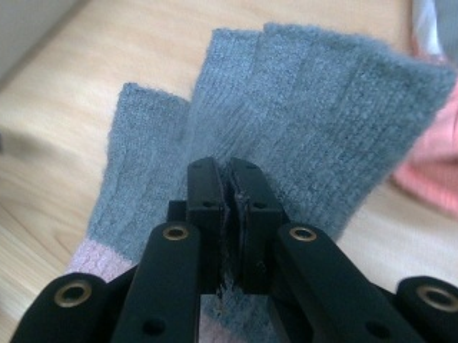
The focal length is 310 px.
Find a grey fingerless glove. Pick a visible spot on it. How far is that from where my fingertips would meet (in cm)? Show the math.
Where the fingertips would meet: pixel (214, 189), depth ≈ 11.2 cm
Grey fingerless glove: pixel (288, 100), depth ≈ 12.5 cm
Ahead = object depth − fingertip depth = 12.5 − 11.2 = 1.3 cm
Right of the fingertips ≈ 3.1 cm
Down from the fingertips ≈ -3.5 cm
Total distance = √(ahead² + right² + down²) = √(1.3² + 3.1² + (-3.5)²) = 4.9 cm
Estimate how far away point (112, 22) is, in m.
0.265
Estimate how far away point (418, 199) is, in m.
0.166
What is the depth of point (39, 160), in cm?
20.8
